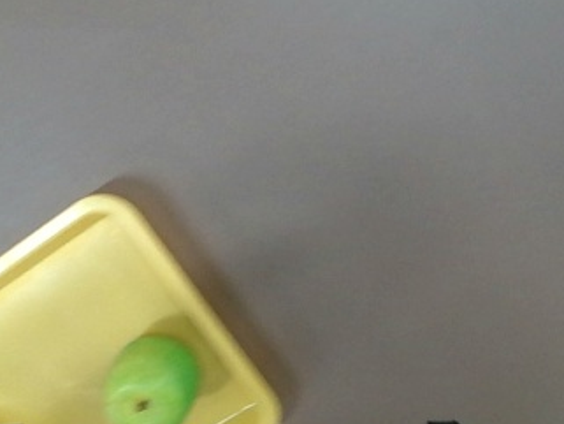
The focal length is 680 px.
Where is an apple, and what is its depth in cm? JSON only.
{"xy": [153, 384], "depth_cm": 54.5}
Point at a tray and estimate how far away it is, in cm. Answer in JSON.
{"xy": [23, 319], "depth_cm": 61.6}
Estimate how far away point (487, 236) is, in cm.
56.0
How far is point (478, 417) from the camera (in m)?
0.60
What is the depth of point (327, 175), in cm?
56.1
